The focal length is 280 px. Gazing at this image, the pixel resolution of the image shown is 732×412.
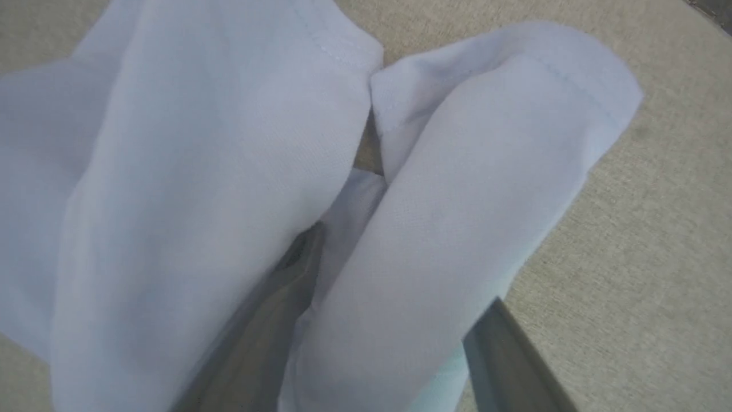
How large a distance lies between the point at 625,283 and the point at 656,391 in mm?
66

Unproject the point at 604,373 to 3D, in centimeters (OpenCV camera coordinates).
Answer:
(12.4, 8.9, 14.1)

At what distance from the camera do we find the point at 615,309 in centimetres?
14.0

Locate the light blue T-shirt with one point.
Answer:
(199,143)

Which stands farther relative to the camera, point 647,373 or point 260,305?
point 647,373

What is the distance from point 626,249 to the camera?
13.9 centimetres

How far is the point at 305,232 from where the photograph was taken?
0.325 ft

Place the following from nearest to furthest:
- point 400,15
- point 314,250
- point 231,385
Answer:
point 231,385 < point 314,250 < point 400,15

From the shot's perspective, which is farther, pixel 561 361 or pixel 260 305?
pixel 561 361

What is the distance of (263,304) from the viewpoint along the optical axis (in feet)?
0.237

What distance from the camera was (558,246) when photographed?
0.449ft

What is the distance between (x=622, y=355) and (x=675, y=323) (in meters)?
0.035

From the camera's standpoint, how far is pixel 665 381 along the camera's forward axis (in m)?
0.143

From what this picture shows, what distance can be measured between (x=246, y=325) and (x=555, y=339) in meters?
0.149

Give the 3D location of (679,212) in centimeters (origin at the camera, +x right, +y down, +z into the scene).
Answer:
(16.3, 0.4, 13.9)

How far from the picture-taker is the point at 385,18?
5.13 inches

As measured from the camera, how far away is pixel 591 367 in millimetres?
141
